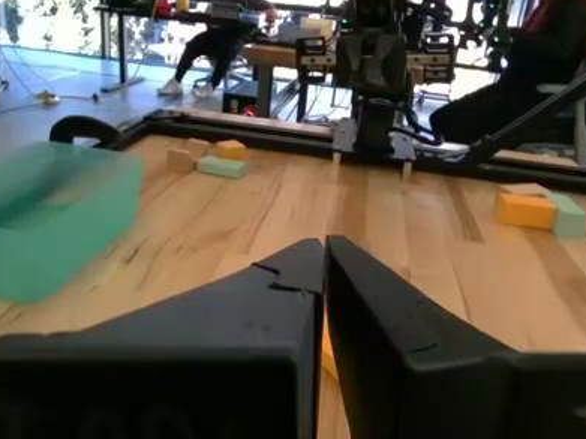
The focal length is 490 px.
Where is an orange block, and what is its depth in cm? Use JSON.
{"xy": [523, 212], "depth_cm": 58.2}
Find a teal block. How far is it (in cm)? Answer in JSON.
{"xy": [570, 215], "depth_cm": 56.6}
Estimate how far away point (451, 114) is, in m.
2.08
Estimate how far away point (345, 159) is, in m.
0.76
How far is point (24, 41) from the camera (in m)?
4.55
